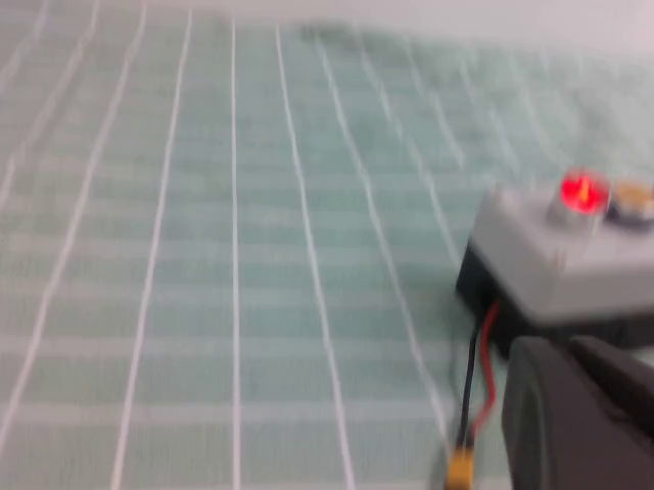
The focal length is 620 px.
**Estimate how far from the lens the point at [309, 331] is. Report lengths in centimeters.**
33.2 cm

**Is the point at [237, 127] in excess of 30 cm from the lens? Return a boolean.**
true

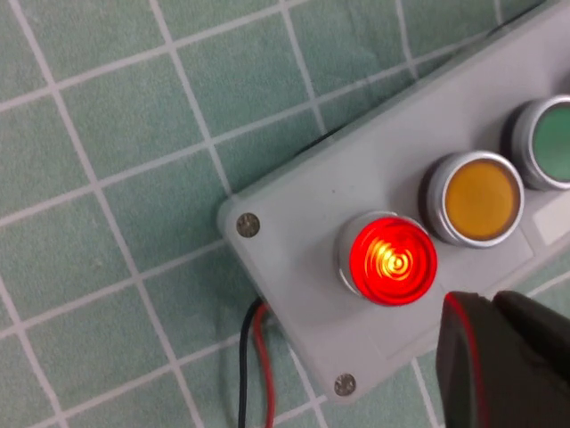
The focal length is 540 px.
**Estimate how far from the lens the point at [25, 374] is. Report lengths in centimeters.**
20.9 cm

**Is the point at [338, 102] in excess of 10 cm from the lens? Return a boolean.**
true

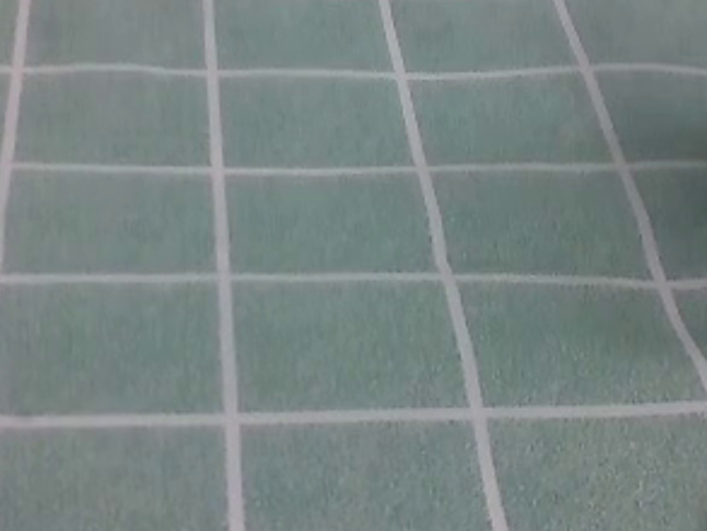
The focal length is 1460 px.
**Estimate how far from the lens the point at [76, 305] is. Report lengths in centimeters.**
30.0 cm

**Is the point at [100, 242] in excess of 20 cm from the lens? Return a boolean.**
true

